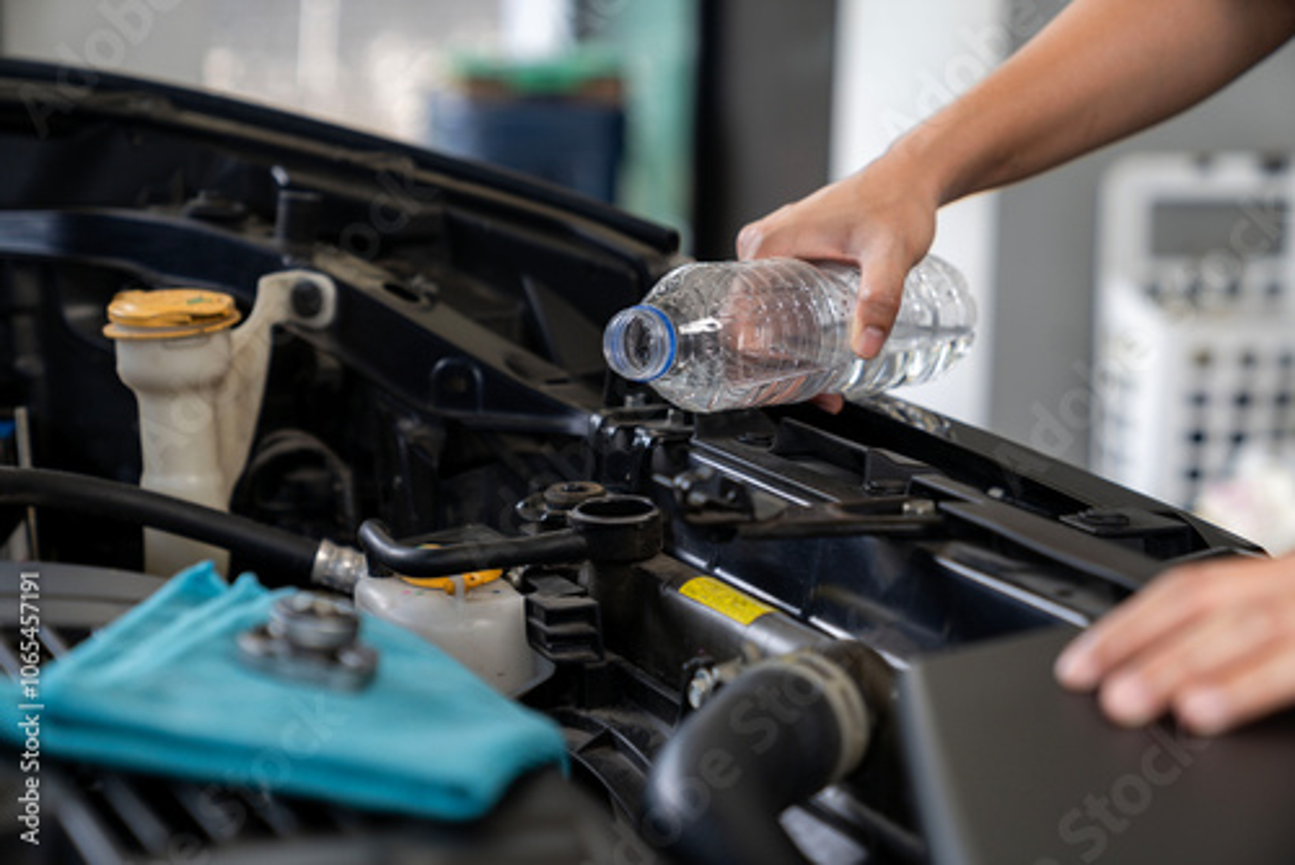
**Question:** distance from camera to the yellow cap at <169, 314>? Measure in meters. Tell me briefly.
**Answer:** Roughly 1.152 meters from the viewpoint.

**Question:** How do the black rubber hose at <464, 552> and the clear plastic water bottle at <783, 332> compare, which is closer to the camera? Tell me briefly.
**Answer:** It looks like the black rubber hose is nearer.

**Question:** How distant is the clear plastic water bottle at <783, 332> from the yellow cap at <169, 314>? Measure in meters. Tell me briefly.
**Answer:** 0.347 meters

**Question:** Distance of pixel <1252, 3> from the lens? Measure in meters. Tell me briefly.
**Answer:** 1.285 meters, roughly.

**Question:** Measure the straight-line distance from the black rubber hose at <464, 552> to pixel <1252, 3>. Measure in meters. Tell me briefly.
**Answer:** I get 0.624 meters.

**Question:** Measure the straight-line distance from pixel <716, 278> to pixel <630, 524>. Measure in meters. Tell me briefly.
**Answer:** Approximately 0.246 meters.

